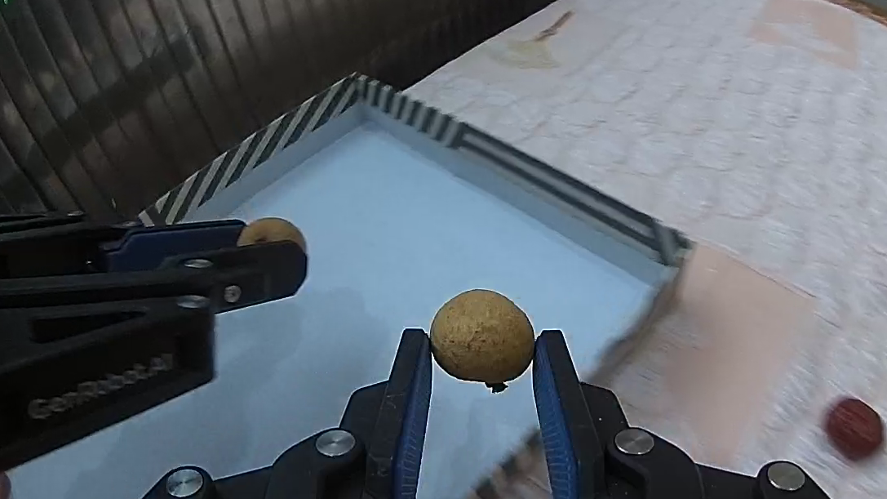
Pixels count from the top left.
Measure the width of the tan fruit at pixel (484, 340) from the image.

24 mm

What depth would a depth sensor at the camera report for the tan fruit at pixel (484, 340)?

110 mm

